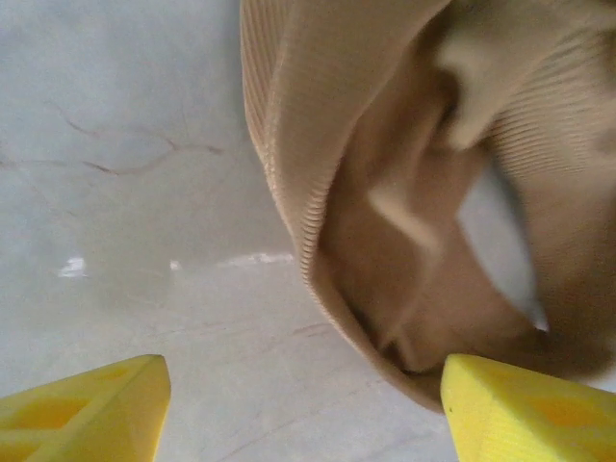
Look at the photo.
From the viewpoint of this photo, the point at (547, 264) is 14.7 cm away.
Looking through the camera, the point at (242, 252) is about 11.3 cm away.
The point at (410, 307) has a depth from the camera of 12.6 cm.
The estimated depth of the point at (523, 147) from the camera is 11.8 cm.
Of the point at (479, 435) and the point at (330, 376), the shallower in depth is the point at (479, 435).
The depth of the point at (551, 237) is 13.9 cm.
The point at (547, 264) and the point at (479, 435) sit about 9.7 cm from each other.
